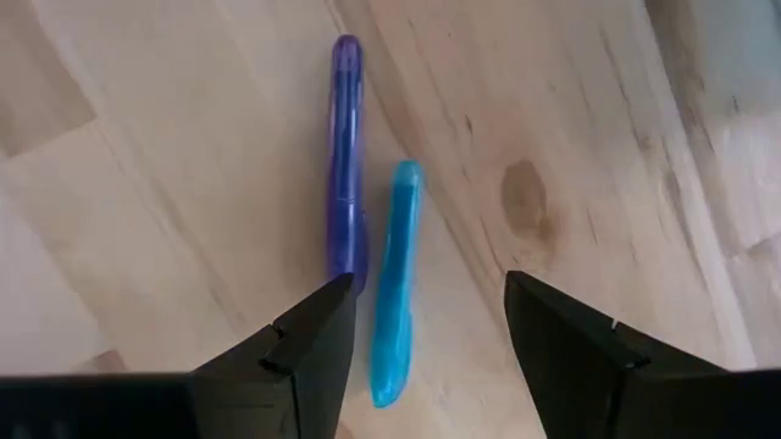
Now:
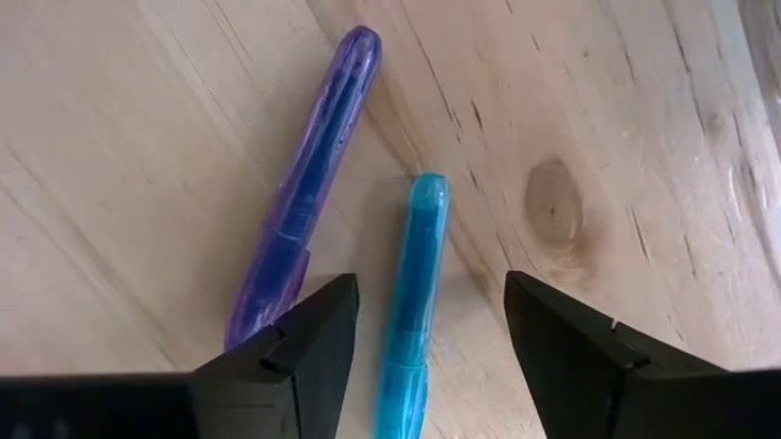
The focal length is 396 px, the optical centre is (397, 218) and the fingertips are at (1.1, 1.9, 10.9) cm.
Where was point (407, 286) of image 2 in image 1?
[394, 247]
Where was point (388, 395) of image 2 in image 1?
[381, 336]
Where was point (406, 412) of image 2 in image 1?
[398, 350]
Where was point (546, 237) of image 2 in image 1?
[517, 223]
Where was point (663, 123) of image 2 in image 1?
[608, 141]
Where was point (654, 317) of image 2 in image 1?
[603, 293]
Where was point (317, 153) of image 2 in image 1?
[344, 136]
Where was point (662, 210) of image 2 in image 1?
[608, 207]
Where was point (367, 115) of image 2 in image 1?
[383, 112]
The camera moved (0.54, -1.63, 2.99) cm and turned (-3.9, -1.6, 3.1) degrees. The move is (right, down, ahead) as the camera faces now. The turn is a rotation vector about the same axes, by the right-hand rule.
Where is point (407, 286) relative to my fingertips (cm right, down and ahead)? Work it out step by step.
Match in image 1: (394, 247)
Lens distortion: small
With the camera's turn undone = (394, 247) rotated by (3.9, 1.6, -3.1) degrees = (406, 220)
Parallax in y = 220 − 286 = -66 px
Pixels from centre = 220 − 218 = 2 px
Depth = (focal length × move down − pixels from centre × move ahead) ÷ parallax = (396 × (-1.63) − 2 × 2.99) ÷ (-66) = (-645.48 − 5.98) ÷ (-66) = -651.46 ÷ (-66) = 9.9 cm
Right of the camera = (x − centre x) × depth ÷ focal length = (407 − 397) × 9.9 ÷ 396 = 0.2 cm
Down from the camera = (y − centre y) × depth ÷ focal length = (286 − 218) × 9.9 ÷ 396 = 1.7 cm
Offset = (right, down, depth) − fingertips = (0.2, 1.7, 9.9) − (1.1, 1.9, 10.9) = (-0.9, -0.2, -1.0) cm
Is that point where the fingertips would close? yes
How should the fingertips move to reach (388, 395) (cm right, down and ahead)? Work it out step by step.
Match in image 1: (381, 336)
Lens distortion: small
With the camera's turn undone = (381, 336) rotated by (3.9, 1.6, -3.1) degrees = (398, 308)
Parallax in y = 308 − 395 = -87 px
Pixels from centre = 308 − 218 = 90 px
Depth = (focal length × move down − pixels from centre × move ahead) ÷ parallax = (396 × (-1.63) − 90 × 2.99) ÷ (-87) = (-645.48 − 269.1) ÷ (-87) = -914.58 ÷ (-87) = 10.5 cm
Right of the camera = (x − centre x) × depth ÷ focal length = (388 − 397) × 10.5 ÷ 396 = -0.2 cm
Down from the camera = (y − centre y) × depth ÷ focal length = (395 − 218) × 10.5 ÷ 396 = 4.7 cm
Offset = (right, down, depth) − fingertips = (-0.2, 4.7, 10.5) − (1.1, 1.9, 10.9) = (-1.3, 2.8, -0.4) cm
Is that point where the fingertips would close? no
